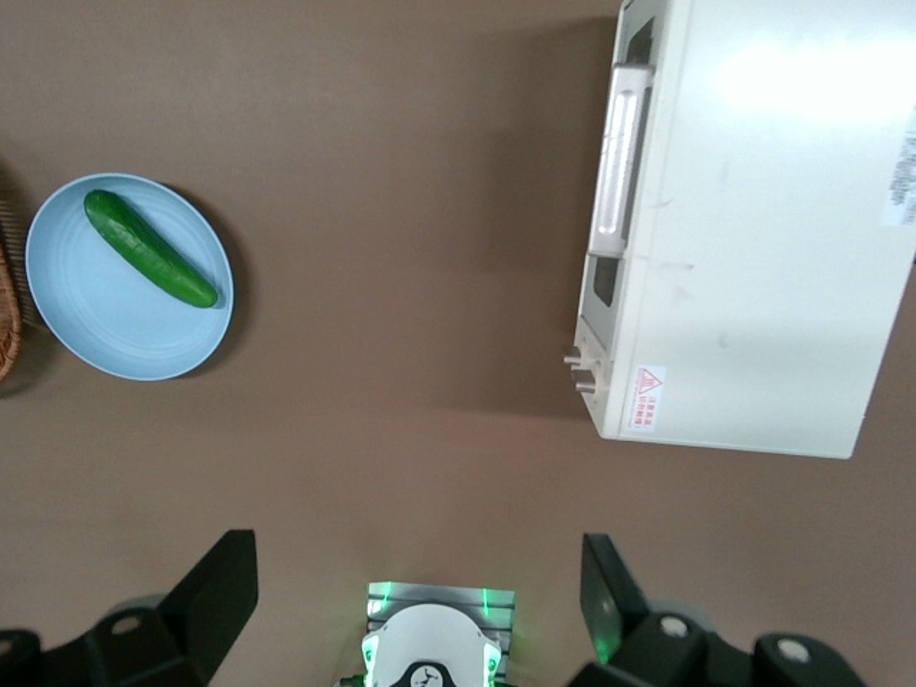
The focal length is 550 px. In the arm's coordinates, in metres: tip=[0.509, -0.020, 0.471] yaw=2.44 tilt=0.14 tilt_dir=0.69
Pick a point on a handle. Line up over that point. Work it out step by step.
Handle: pixel (631, 79)
Where the gripper would land: (467, 279)
Error right in the image: about 0.121 m
Error up in the image: about 0.167 m
Image right, in the arm's axes = (cos(yaw), sin(yaw)) = (cos(2.44), sin(2.44)) = (-0.764, 0.645)
Image up, in the arm's axes = (-sin(yaw), cos(yaw)) = (-0.645, -0.764)
Move = error right * image right + error up * image up = 0.121 * (-0.764, 0.645) + 0.167 * (-0.645, -0.764) = (-0.200, -0.050) m
Target = tip + move = (0.509, -0.020) + (-0.200, -0.050) = (0.309, -0.070) m
Distance to move = sqrt((-0.200)^2 + (-0.050)^2) = 0.206 m
Lined up before moving (within 0.02 m)? 0.206 >= 0.02, so no
